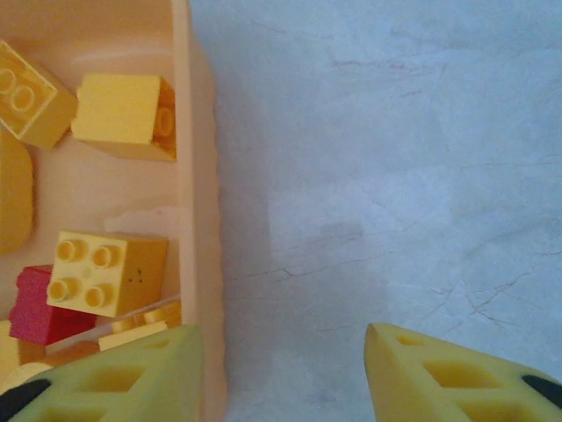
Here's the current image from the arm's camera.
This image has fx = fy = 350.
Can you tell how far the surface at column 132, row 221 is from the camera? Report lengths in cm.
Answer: 18.2
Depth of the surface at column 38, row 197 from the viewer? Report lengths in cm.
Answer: 19.1
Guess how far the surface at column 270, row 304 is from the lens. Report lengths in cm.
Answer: 17.0
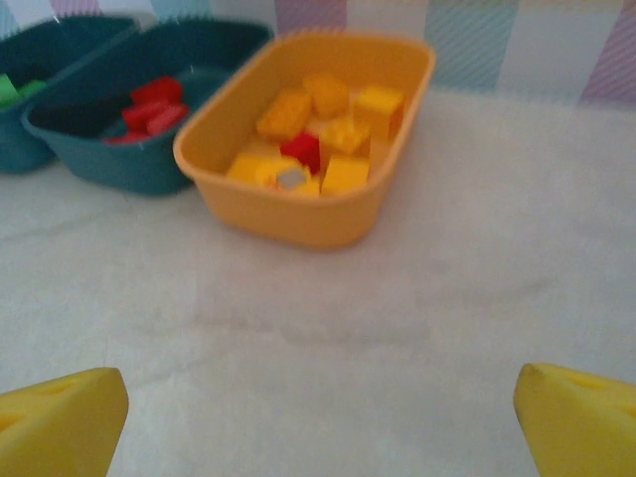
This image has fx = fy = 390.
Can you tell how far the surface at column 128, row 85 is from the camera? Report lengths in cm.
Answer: 42.0
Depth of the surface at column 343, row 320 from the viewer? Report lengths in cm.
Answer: 25.4
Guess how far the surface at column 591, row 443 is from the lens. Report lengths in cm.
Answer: 6.9
